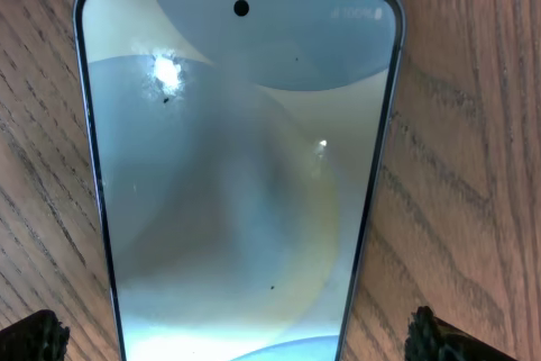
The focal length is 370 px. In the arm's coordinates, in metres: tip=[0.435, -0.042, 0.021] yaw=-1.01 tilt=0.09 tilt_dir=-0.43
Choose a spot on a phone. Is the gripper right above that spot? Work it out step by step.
Phone: pixel (237, 89)
Where the gripper would land: (232, 285)
Gap right in the picture ≈ 0.001 m
Gap up in the picture ≈ 0.058 m
Picture right, in the arm's axes = (cos(yaw), sin(yaw)) = (cos(-1.01), sin(-1.01)) = (0.532, -0.847)
Picture up, in the arm's axes = (-sin(yaw), cos(yaw)) = (0.847, 0.532)
Move = gap right × picture right + gap up × picture up = 0.001 × (0.532, -0.847) + 0.058 × (0.847, 0.532) = (0.050, 0.030) m
Target = tip + move = (0.435, -0.042) + (0.050, 0.030) = (0.485, -0.012) m
Length of the move = √(0.050² + 0.030²) = 0.058 m
Lined up (within 0.02 m)? 0.058 ≥ 0.02, so no
